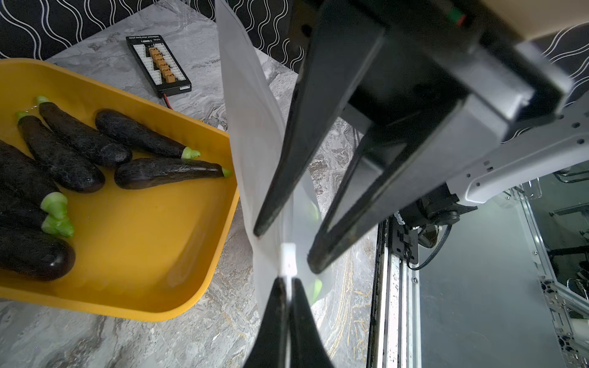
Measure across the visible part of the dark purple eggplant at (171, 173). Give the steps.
Real span ≈ 3.5 cm
Edges: (170, 158), (173, 182)
Span in the image = √((173 - 170)² + (182 - 158)²) = 24 px
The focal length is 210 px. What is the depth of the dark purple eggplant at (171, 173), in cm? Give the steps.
Distance from the camera = focal length · real span / span in the image = 210 · 3.5 / 24 = 30.6 cm
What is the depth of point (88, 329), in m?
0.241
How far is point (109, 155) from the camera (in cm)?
29.1
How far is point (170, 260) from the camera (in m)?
0.296
